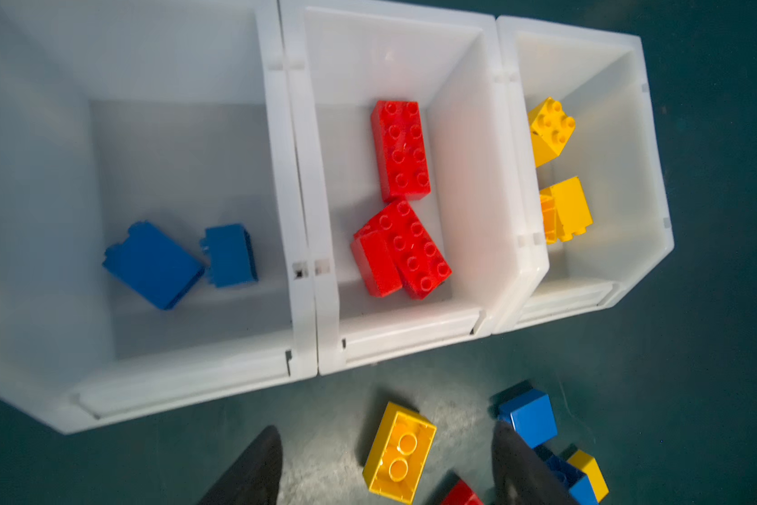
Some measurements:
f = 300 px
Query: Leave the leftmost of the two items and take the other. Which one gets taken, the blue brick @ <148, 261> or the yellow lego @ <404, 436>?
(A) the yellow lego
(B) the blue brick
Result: (A)
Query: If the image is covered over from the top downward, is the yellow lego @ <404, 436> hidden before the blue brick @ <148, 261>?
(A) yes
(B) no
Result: (B)
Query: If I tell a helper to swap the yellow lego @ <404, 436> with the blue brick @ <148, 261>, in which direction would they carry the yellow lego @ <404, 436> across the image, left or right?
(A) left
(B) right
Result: (A)
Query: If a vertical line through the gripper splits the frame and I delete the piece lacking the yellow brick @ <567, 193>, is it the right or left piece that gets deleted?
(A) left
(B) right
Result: (A)
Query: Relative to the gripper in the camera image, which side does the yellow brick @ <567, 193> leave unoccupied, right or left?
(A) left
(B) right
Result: (A)
